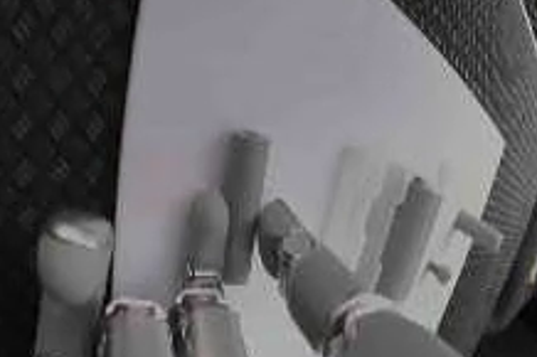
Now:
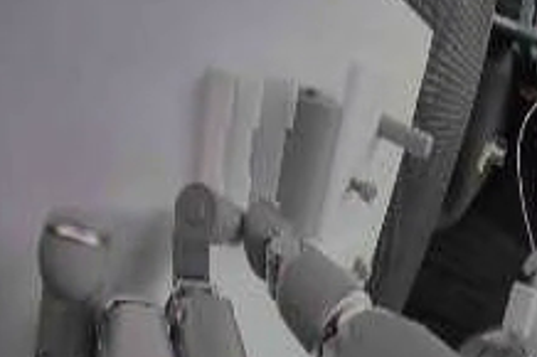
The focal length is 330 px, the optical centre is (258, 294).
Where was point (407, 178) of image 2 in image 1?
[469, 276]
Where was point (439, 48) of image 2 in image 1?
[507, 153]
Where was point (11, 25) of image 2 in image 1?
[220, 55]
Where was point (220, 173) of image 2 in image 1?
[337, 227]
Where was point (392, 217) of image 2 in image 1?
[453, 311]
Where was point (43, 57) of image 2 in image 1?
[237, 89]
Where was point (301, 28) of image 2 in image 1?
[409, 122]
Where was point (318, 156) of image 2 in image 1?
[417, 229]
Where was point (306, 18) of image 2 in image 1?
[413, 114]
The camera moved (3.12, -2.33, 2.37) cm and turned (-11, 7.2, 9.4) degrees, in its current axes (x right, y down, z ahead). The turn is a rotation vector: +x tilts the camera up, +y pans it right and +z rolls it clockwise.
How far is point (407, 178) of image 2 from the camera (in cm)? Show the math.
Match in image 1: (469, 276)
Lens distortion: too large to triangulate
Depth ≈ 37.5 cm
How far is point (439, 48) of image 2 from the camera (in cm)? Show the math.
Match in image 1: (507, 153)
Lens distortion: too large to triangulate
Depth ≈ 30.0 cm
